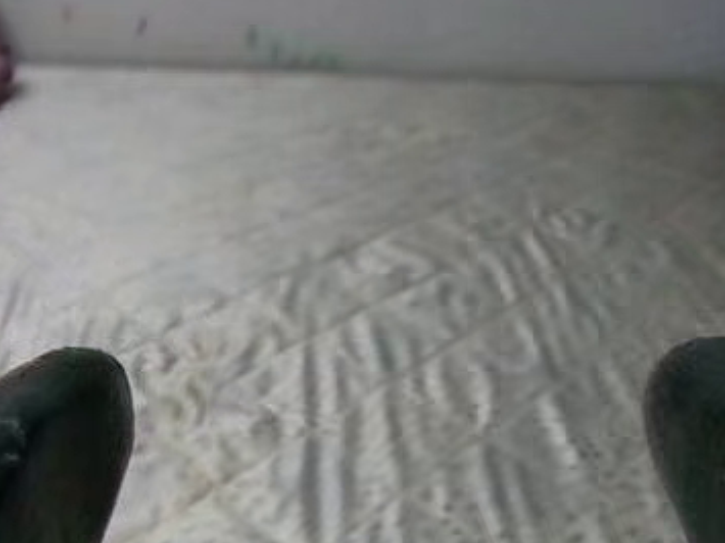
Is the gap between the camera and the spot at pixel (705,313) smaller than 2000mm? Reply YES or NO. YES
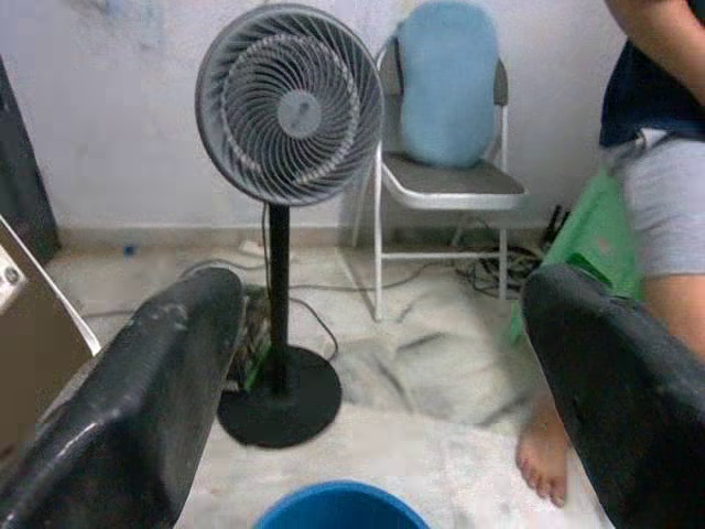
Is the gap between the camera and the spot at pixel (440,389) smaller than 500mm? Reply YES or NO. NO
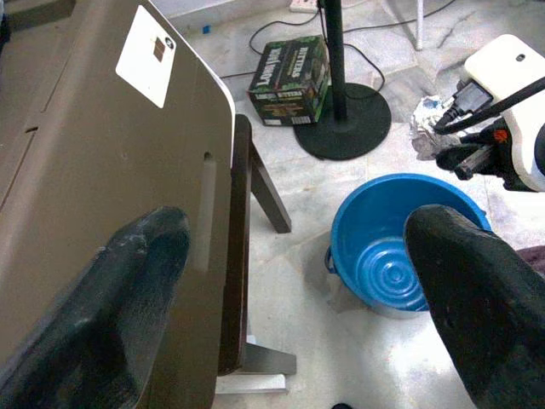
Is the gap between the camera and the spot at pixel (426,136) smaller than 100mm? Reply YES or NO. NO
